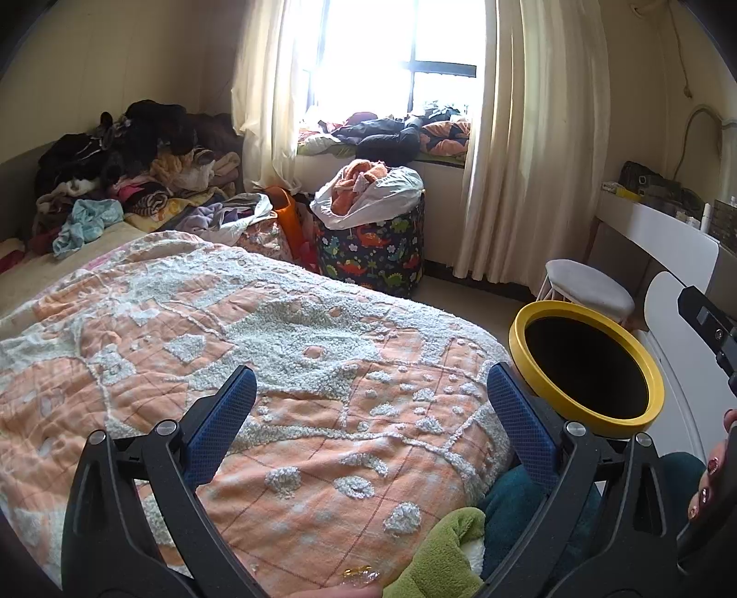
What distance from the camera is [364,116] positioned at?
4.967 ft

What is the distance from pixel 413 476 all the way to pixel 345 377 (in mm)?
119

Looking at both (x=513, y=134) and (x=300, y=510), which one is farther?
(x=513, y=134)

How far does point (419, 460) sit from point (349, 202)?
1.053 m

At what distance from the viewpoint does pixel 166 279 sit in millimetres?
404

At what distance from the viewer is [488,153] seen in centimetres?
103.4

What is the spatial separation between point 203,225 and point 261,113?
796 millimetres

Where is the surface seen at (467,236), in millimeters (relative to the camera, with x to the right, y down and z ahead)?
(455, -260, 1225)

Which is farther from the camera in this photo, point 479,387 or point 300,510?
point 479,387

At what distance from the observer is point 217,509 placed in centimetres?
13.1

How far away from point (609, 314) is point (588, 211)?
0.683 m

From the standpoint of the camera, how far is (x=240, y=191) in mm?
1559

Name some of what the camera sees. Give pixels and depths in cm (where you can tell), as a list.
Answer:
- yellow-rimmed bin (585, 322): 37.2 cm
- orange-and-white quilt (258, 368)

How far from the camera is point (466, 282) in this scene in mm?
1447

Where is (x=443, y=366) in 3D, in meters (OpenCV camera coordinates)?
(0.082, 0.080, 0.295)

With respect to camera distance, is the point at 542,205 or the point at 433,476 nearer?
the point at 433,476

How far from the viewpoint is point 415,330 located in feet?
1.147

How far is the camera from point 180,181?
1.230 metres
